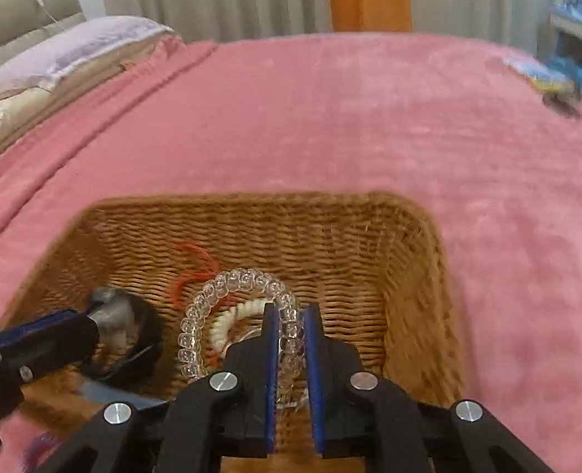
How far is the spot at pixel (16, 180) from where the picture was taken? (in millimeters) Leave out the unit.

470

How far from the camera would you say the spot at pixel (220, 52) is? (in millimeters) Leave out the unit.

1016

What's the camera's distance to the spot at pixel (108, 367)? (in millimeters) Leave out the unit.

175

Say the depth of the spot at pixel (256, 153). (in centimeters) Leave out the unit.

42.0

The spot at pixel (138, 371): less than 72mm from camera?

no

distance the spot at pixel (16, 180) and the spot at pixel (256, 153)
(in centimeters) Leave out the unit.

46.2

